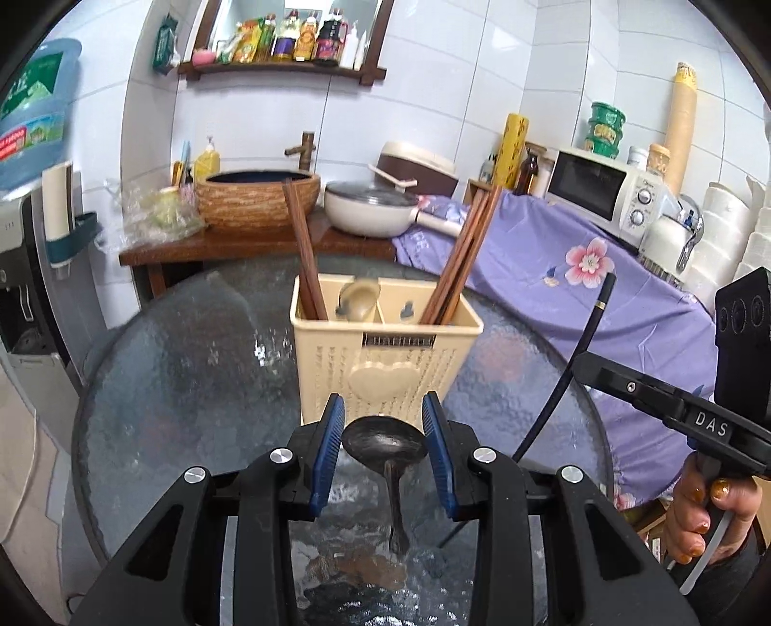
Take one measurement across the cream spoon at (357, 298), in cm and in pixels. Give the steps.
Physical span ≈ 3.4 cm
Edges: (340, 294), (376, 304)
Span in the image = √((376 - 340)² + (304 - 294)²) = 37 px
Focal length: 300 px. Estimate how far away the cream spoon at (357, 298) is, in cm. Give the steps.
Depth = focal length × physical span / span in the image = 300 × 3.4 / 37 = 27.6 cm
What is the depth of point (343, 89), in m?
0.85
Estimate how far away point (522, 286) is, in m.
0.76
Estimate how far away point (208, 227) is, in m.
0.71
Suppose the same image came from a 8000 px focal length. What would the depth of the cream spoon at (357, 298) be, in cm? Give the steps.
Depth = focal length × physical span / span in the image = 8000 × 3.4 / 37 = 735.1 cm
